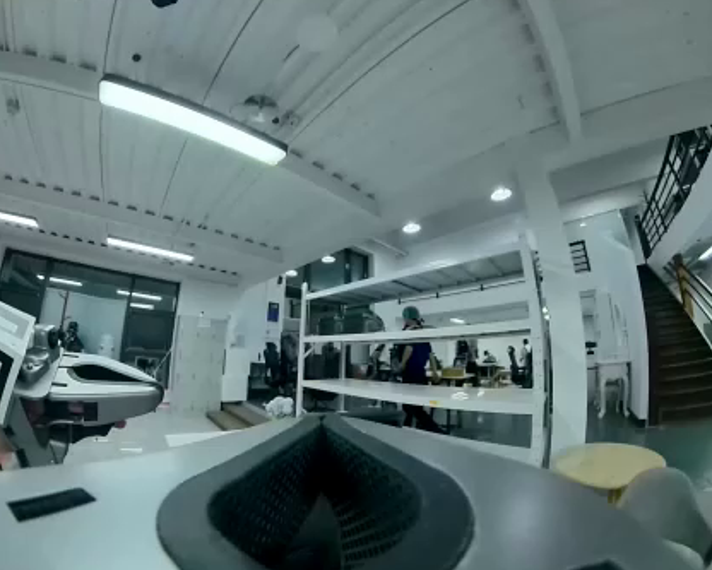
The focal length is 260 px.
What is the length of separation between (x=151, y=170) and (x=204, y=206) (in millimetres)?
790

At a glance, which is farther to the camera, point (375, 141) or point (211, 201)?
point (211, 201)

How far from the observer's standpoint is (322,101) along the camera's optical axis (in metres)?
1.572

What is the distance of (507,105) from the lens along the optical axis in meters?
1.558

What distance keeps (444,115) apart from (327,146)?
3.077 feet

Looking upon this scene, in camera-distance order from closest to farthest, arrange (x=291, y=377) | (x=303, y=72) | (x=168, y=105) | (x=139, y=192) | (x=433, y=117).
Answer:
(x=168, y=105) < (x=303, y=72) < (x=433, y=117) < (x=139, y=192) < (x=291, y=377)

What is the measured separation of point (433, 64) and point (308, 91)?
81.1 centimetres

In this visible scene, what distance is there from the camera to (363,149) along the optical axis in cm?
206.3

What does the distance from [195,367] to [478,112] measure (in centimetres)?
543.7

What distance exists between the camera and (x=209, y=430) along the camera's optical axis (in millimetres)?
3361

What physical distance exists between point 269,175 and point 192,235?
169.9 centimetres

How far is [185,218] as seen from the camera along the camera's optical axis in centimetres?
292.4

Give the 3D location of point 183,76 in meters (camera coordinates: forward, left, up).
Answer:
(1.185, 1.058, 1.371)

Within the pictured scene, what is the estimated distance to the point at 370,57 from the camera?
1264 millimetres

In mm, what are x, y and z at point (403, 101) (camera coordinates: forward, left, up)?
(1601, -354, 1265)

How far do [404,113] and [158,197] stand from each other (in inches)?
108.06

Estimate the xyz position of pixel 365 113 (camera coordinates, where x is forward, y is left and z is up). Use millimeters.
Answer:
(1700, -94, 1238)

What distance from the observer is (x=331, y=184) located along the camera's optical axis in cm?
230.9

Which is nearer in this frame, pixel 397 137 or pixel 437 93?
pixel 437 93

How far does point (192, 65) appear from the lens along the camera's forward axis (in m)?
1.136

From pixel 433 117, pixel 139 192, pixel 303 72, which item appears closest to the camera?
pixel 303 72

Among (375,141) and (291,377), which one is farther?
(291,377)

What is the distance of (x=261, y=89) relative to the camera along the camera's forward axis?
1422 mm
